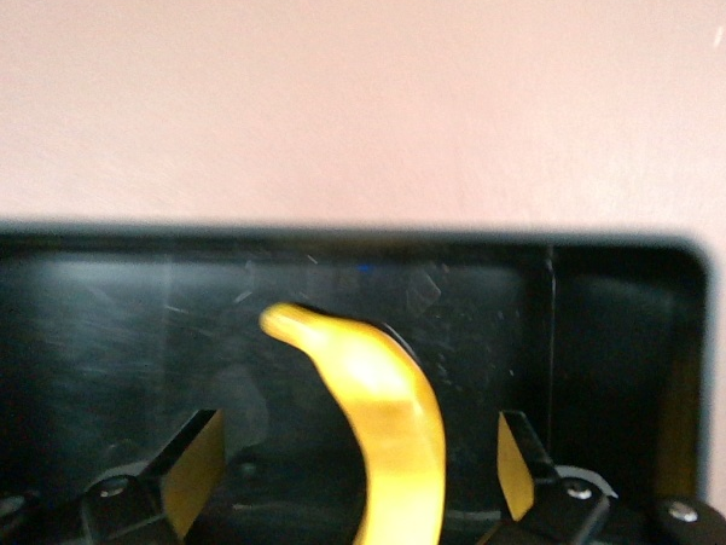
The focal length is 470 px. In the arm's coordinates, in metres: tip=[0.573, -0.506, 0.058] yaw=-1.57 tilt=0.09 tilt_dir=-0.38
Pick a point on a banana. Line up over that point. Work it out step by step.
Banana: pixel (379, 419)
Going straight down, the gripper lands at: (363, 408)
Offset right in the image ≈ 0.007 m
Offset up in the image ≈ -0.004 m
Image right, in the arm's axes = (cos(yaw), sin(yaw)) = (cos(-1.57), sin(-1.57)) = (0.001, -1.000)
Image up, in the arm's axes = (-sin(yaw), cos(yaw)) = (1.000, 0.001)
Move = offset right · image right + offset up · image up = 0.007 · (0.001, -1.000) + (-0.004) · (1.000, 0.001) = (-0.004, -0.007) m
New position = tip + move = (0.573, -0.506) + (-0.004, -0.007) = (0.569, -0.513) m
Length of the move = √((-0.004)² + (-0.007)²) = 0.008 m
Lined up already (within 0.02 m)? 0.008 < 0.02, so yes
